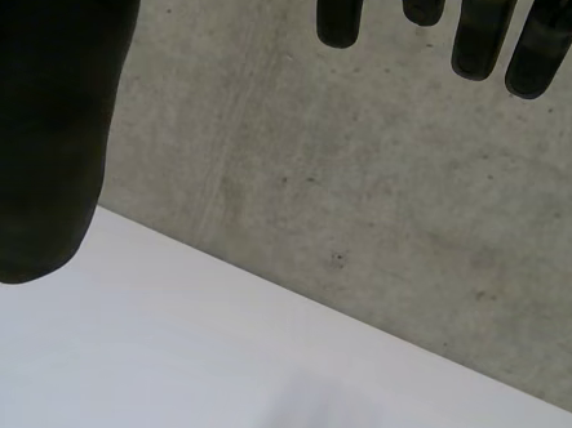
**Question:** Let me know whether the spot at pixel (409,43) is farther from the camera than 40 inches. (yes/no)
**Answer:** No

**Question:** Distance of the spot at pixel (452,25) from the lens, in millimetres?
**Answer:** 616

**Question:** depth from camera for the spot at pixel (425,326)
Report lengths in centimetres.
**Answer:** 71.9

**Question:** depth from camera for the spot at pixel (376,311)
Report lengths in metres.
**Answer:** 0.734

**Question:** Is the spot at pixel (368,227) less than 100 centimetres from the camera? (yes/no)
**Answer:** Yes

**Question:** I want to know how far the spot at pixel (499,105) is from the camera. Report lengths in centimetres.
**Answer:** 62.4

